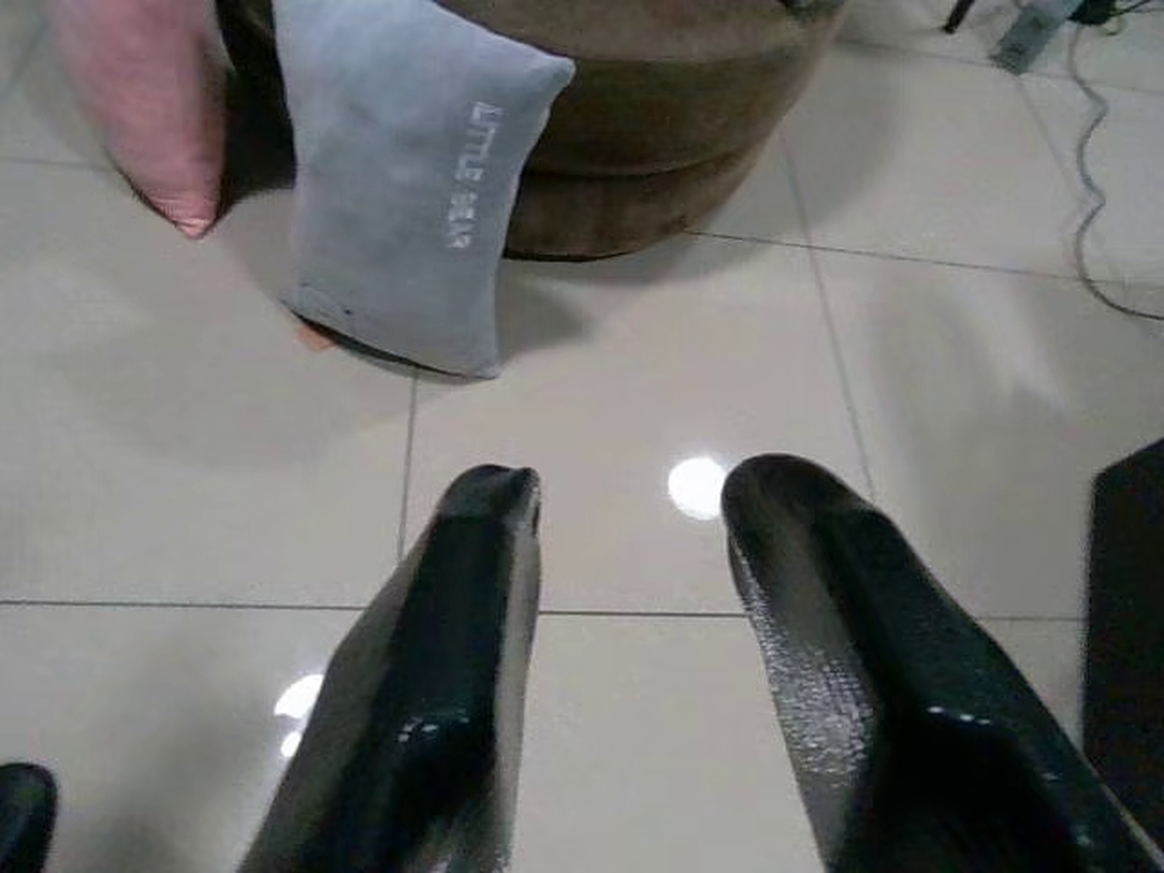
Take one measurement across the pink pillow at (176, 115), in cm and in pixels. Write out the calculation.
True span ≈ 15.0 cm
Endpoints: (91, 119), (224, 113)
Apparent span = √((224 − 91)² + (119 − 113)²) = 133 px
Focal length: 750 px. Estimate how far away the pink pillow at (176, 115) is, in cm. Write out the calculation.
Distance = focal length × true span ÷ apparent span = 750 × 15.0 ÷ 133 = 84.6 cm
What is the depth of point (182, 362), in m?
0.857
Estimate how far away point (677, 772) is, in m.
0.710
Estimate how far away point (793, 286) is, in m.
1.063
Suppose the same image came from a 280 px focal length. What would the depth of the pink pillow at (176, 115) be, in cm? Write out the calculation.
Distance = focal length × true span ÷ apparent span = 280 × 15.0 ÷ 133 = 31.6 cm
